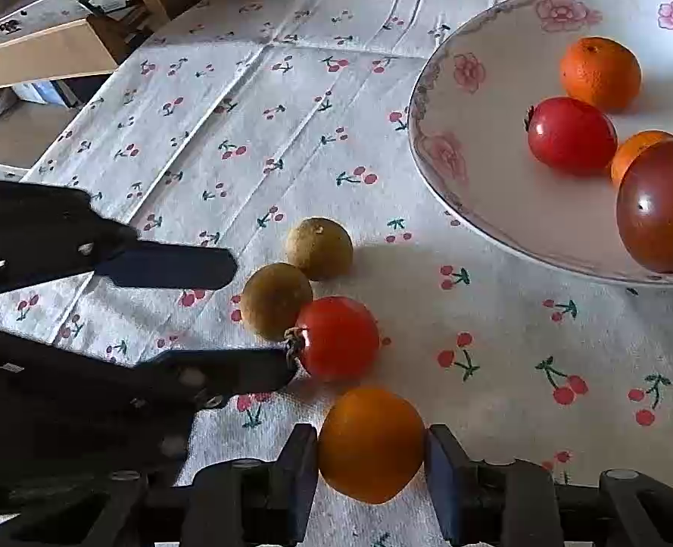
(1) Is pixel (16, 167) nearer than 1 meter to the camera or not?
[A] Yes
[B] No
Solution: A
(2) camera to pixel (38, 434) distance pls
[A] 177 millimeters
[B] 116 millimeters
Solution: B
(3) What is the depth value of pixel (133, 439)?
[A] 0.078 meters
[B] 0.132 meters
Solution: B
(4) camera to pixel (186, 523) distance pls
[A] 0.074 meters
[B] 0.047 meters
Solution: A
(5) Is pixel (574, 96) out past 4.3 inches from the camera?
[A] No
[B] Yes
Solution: B
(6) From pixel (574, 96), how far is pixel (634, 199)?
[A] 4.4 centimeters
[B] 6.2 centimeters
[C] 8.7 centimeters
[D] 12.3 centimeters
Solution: C
